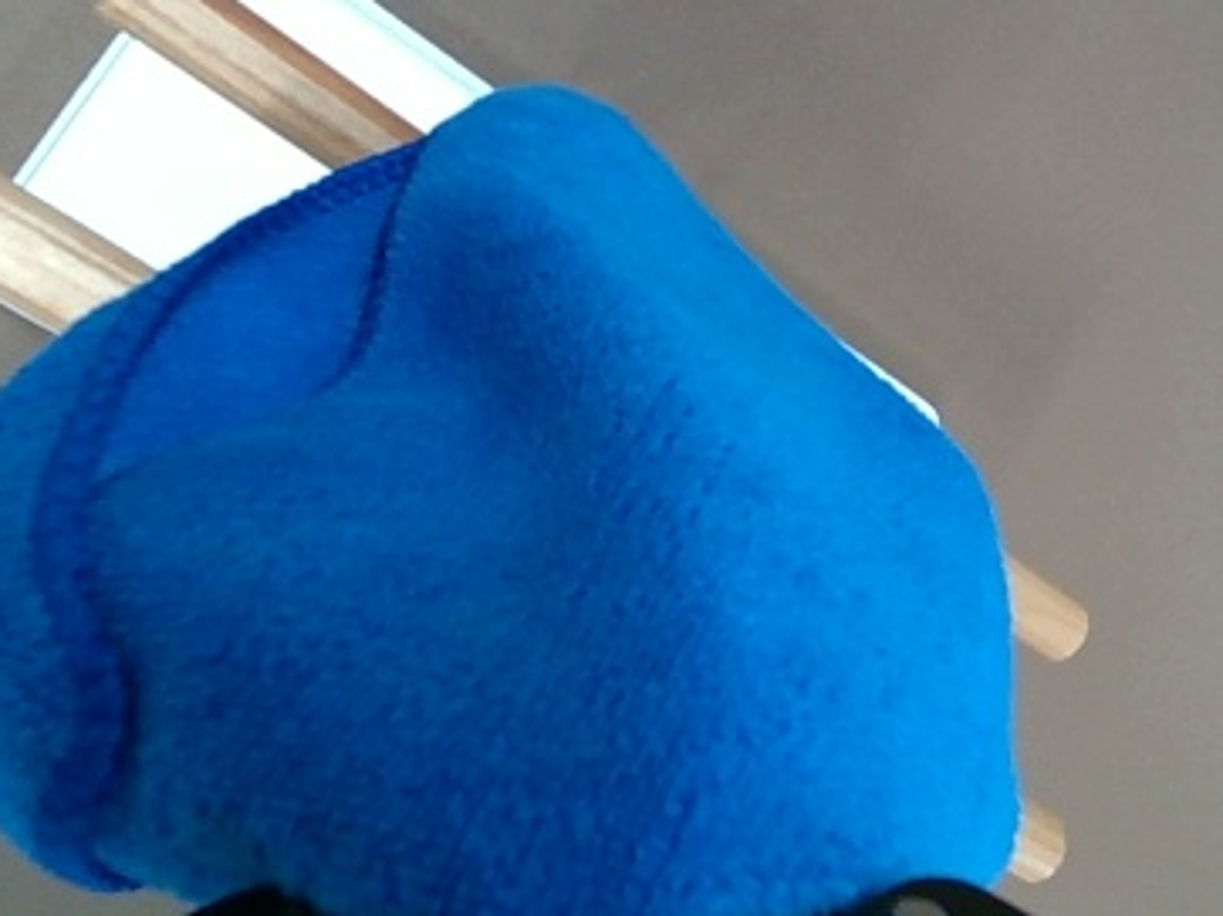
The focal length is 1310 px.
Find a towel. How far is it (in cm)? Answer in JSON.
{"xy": [457, 572], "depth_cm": 11.7}
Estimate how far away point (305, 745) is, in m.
0.110
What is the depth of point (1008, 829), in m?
0.125
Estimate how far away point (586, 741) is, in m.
0.109
